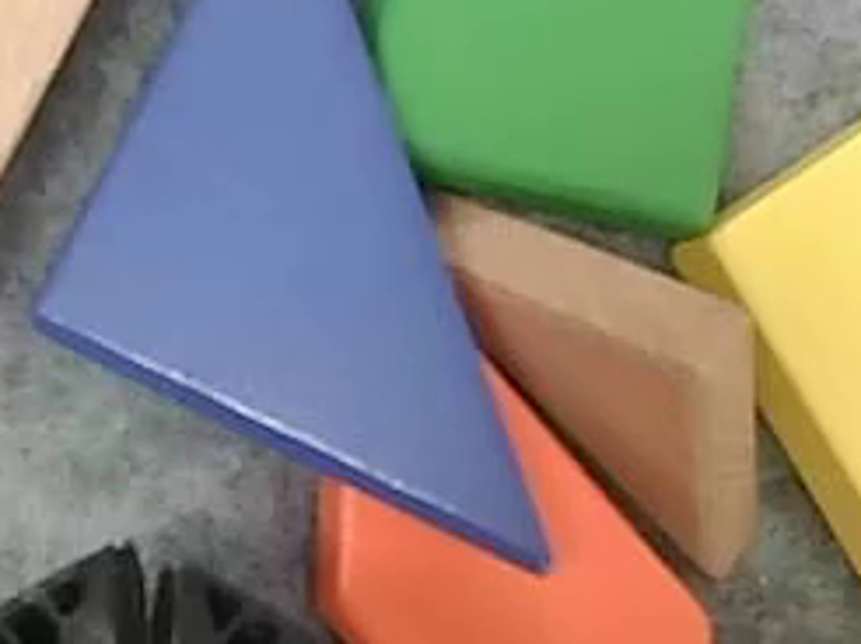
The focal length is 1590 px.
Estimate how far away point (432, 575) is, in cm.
13.6
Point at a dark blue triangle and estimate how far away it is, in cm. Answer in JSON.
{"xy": [253, 271], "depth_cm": 13.2}
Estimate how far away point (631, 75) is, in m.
0.148
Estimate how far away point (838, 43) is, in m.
0.161
